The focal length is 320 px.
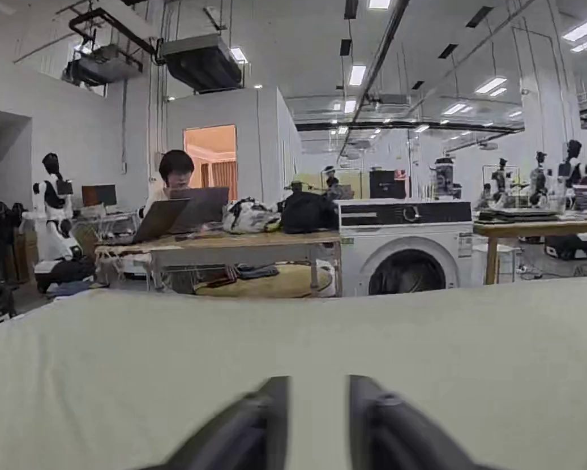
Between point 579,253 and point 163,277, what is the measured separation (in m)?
4.45

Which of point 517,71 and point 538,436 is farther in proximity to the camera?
point 517,71

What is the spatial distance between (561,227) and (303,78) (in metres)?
8.11

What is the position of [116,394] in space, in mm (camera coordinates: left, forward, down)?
(310, 462, 274)

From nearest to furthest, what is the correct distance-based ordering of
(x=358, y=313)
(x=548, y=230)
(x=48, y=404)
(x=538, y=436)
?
(x=538, y=436)
(x=48, y=404)
(x=358, y=313)
(x=548, y=230)

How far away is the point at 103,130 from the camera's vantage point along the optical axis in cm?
515.8

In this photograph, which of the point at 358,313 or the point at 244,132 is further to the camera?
the point at 244,132

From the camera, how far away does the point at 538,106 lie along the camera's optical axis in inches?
191.30

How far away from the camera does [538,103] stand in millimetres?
4836

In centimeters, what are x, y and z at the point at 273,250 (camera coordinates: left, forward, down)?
(8.4, 135.0, 6.5)

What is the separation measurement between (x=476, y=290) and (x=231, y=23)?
7.46 meters

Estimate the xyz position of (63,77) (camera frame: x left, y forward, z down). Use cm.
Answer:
(413.0, 435.9, -277.2)

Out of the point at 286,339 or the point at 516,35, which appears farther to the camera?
the point at 516,35

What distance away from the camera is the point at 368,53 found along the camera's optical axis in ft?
25.43

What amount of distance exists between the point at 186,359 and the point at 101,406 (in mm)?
214

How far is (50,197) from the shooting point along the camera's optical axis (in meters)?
2.86

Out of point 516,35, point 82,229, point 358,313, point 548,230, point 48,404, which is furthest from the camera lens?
point 516,35

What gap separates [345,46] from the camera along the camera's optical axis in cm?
769.1

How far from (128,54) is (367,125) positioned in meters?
5.83

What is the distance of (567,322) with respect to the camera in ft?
1.90

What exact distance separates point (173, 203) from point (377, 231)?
0.88 m

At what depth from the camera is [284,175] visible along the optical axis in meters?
6.81

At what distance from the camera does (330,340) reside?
2.265 ft
